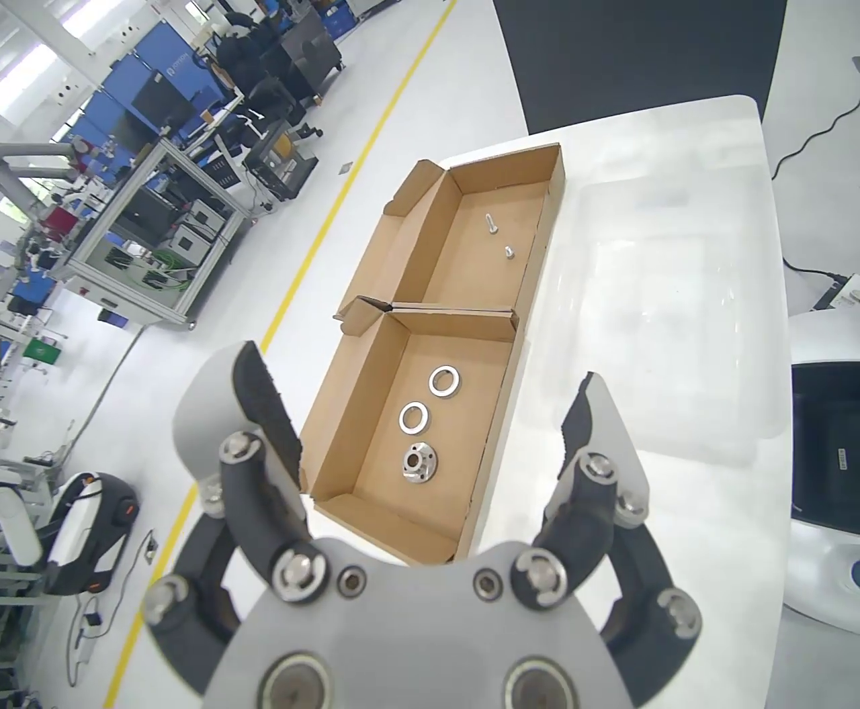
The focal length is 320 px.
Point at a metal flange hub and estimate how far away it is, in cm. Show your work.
Position in the image: (417, 462)
Opposite edges: (417, 483), (422, 442)
Apparent size = √((422 − 417)² + (483 − 442)²) = 41 px
True size ≈ 5.6 cm
Depth = focal length × true size ÷ apparent size = 320 × 5.6 ÷ 41 = 43.7 cm
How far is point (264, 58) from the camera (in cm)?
294.6
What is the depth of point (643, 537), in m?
0.076
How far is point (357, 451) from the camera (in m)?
0.510
